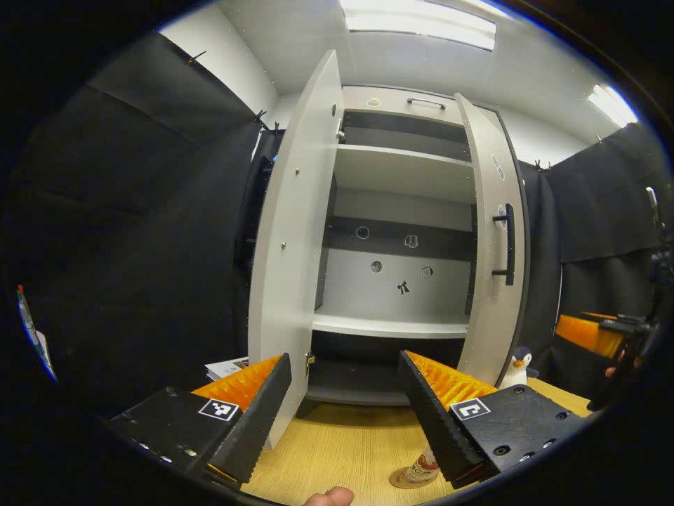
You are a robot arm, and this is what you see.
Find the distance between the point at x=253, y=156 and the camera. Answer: Depth: 114.4 centimeters.
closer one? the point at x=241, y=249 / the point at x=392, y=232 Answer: The point at x=392, y=232, I think.
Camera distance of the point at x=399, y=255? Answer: About 69.8 centimeters.
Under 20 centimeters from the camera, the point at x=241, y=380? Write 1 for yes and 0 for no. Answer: 1
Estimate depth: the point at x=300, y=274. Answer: Maybe 29.5 centimeters.
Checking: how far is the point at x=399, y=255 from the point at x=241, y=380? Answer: The distance is about 65.3 centimeters.
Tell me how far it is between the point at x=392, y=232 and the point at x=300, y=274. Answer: Best guess: 47.3 centimeters.
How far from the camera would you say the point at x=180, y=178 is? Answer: About 66.5 centimeters.
